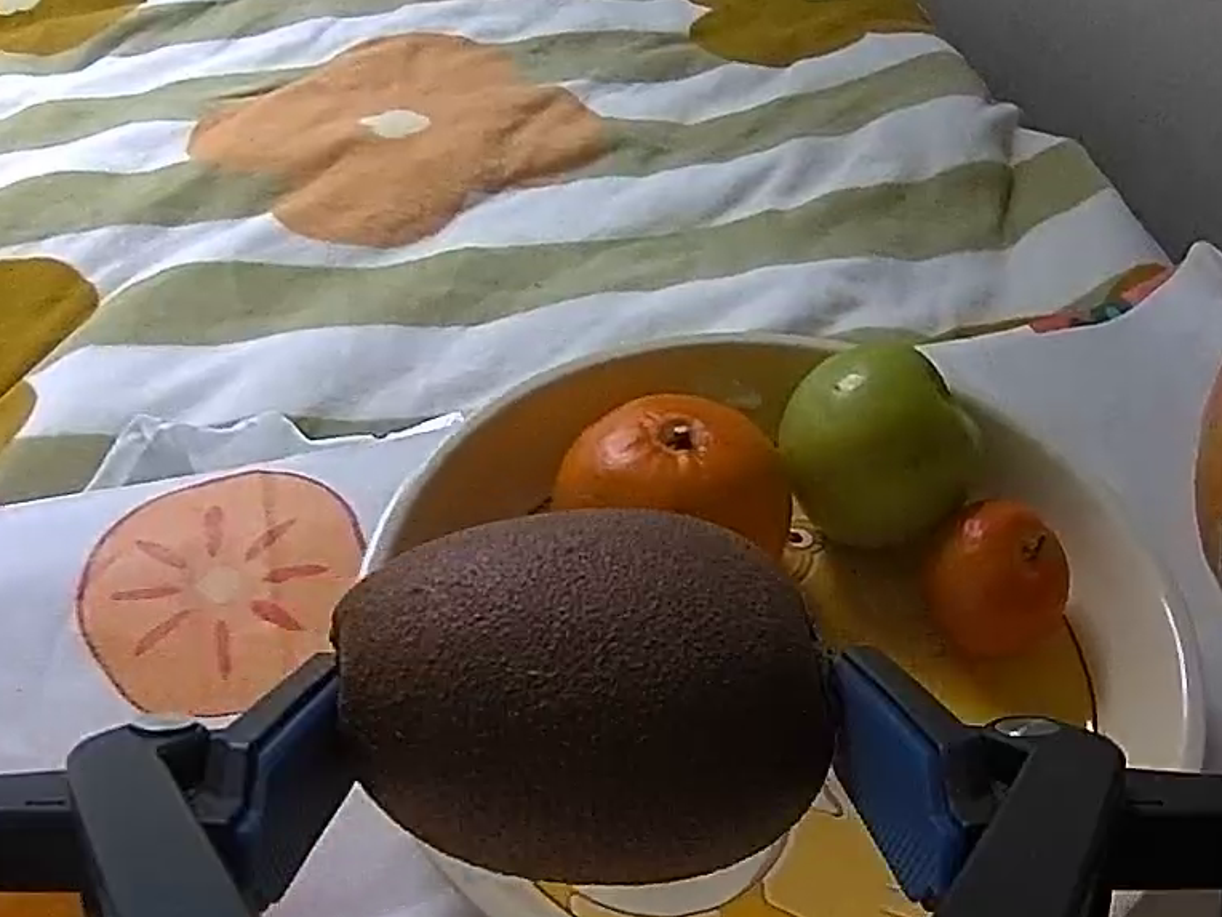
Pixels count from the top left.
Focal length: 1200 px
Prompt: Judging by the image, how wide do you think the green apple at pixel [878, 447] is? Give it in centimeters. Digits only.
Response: 4.8

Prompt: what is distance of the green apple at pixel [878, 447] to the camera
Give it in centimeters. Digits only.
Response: 29.2

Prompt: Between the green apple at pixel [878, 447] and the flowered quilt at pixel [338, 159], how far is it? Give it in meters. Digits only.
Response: 0.593

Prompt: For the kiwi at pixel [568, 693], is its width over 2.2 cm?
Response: yep

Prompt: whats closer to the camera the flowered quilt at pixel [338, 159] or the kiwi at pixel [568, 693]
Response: kiwi

